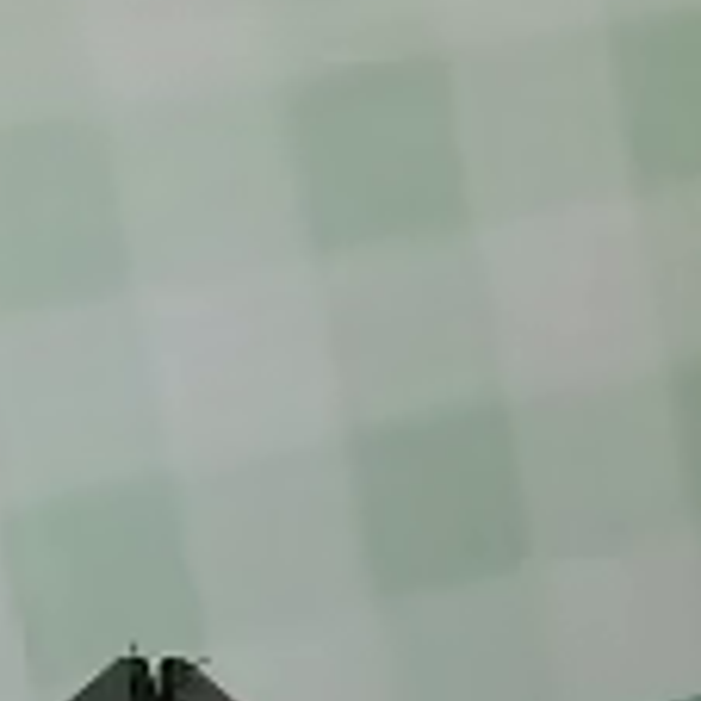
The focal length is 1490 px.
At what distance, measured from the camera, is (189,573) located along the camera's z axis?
314 mm

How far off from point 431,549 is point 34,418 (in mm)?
92

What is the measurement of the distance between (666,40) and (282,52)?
9.2cm

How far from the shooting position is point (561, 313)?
0.346 m

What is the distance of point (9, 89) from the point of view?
31.0 centimetres

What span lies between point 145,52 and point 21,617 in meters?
0.122

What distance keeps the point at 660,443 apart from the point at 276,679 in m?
0.105

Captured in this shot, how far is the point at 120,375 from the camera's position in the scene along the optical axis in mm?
313

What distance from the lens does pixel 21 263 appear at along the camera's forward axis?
1.010 ft

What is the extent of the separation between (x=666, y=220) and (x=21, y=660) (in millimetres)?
177

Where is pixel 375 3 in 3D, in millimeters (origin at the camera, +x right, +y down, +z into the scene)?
(5, -76, 337)

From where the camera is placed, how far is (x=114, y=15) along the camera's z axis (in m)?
0.318

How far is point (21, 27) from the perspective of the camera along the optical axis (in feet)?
1.022

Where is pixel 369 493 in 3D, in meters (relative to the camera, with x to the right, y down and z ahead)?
(0.004, 0.031, 0.328)

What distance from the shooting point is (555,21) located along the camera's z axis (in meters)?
0.351

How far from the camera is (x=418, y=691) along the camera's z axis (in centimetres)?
32.9

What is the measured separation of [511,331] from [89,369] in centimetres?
9.6

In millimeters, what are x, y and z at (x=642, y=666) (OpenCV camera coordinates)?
(67, 73, 347)
